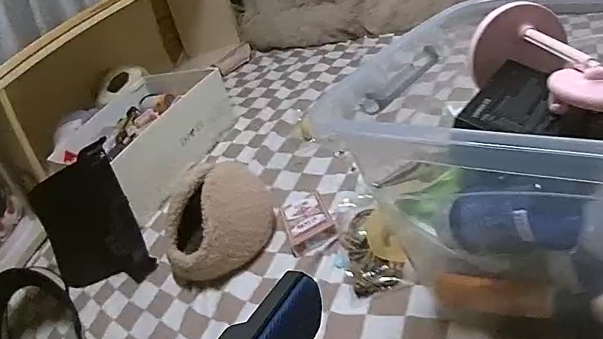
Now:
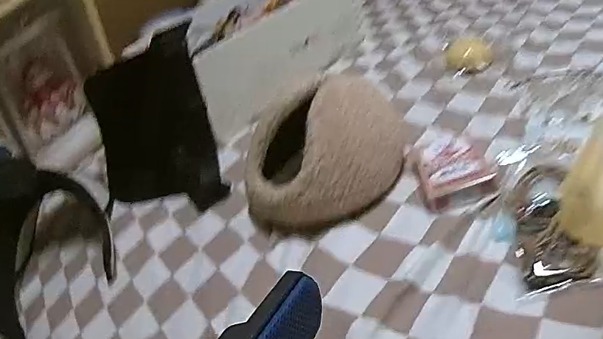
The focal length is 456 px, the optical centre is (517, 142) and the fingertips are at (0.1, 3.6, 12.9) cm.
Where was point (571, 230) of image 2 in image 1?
[379, 254]
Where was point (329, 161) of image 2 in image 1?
[221, 231]
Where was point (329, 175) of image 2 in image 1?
[222, 240]
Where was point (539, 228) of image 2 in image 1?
[362, 256]
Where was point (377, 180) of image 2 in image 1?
[256, 238]
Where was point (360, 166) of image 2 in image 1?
[243, 230]
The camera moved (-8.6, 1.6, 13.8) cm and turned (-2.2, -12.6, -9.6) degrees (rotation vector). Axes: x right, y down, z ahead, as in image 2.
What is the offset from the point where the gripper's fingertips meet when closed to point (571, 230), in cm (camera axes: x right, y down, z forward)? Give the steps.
In image 1: (379, 254)
Lens distortion: too large to triangulate
Depth by eye ≈ 29.1 cm
Right of the camera = (x - centre x) · depth / focal length = (571 - 517) · 29.1 / 456 = 3.4 cm
Down from the camera = (y - centre y) · depth / focal length = (230 - 142) · 29.1 / 456 = 5.6 cm
Offset = (right, down, depth) - fingertips = (3.4, 5.6, 29.1) - (0.1, 3.6, 12.9) = (3.3, 2.0, 16.2) cm
Is that point where the fingertips would close? no
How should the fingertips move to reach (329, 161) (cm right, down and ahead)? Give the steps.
In image 1: (221, 231)
Lens distortion: too large to triangulate
Depth by eye ≈ 33.4 cm
Right of the camera ≈ -14.7 cm
Down from the camera ≈ 1.5 cm
Offset = (right, down, depth) - fingertips = (-14.7, 1.5, 33.4) - (0.1, 3.6, 12.9) = (-14.8, -2.1, 20.5) cm
Is that point where the fingertips would close? no
